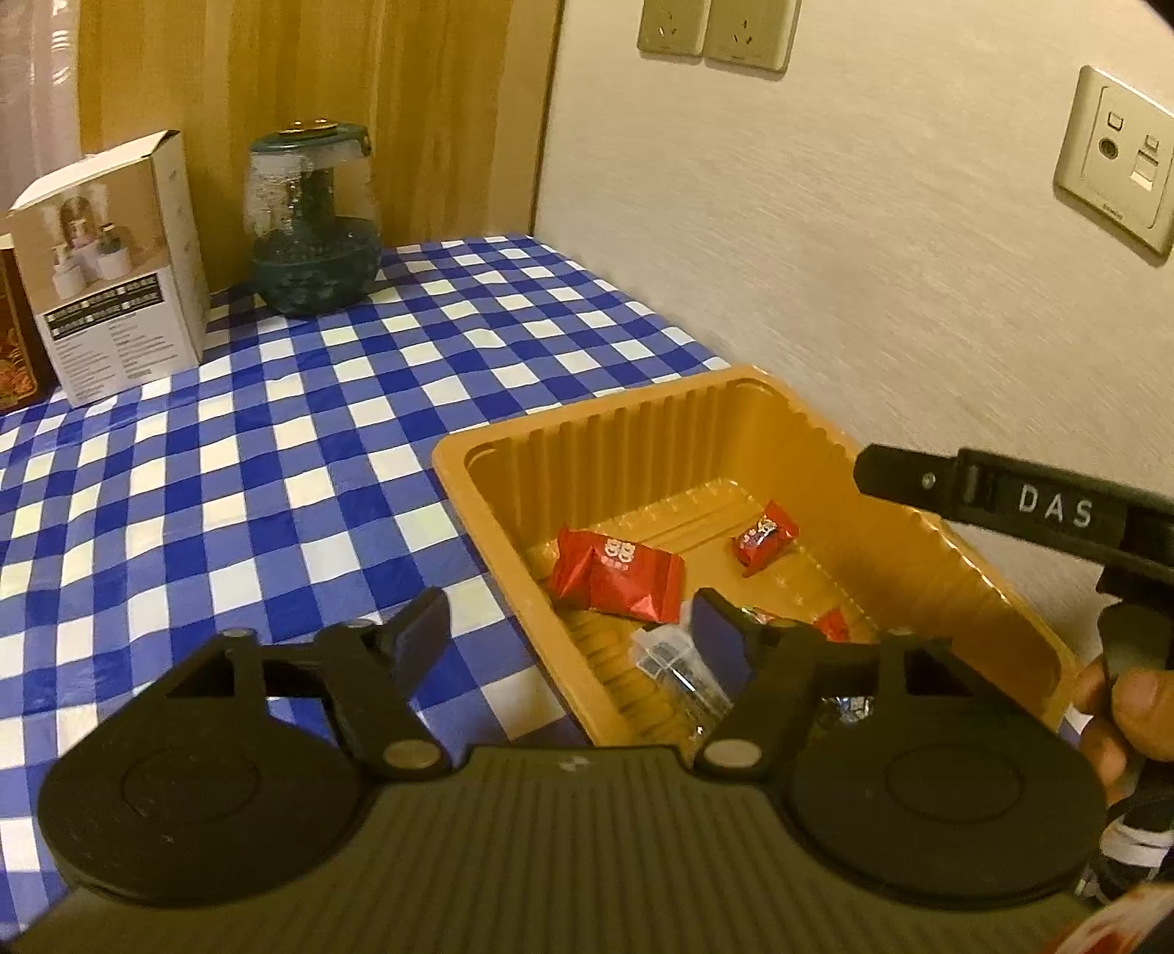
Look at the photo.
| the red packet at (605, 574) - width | 34 millimeters |
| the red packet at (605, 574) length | 61 millimeters |
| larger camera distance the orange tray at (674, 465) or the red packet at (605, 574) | the orange tray |
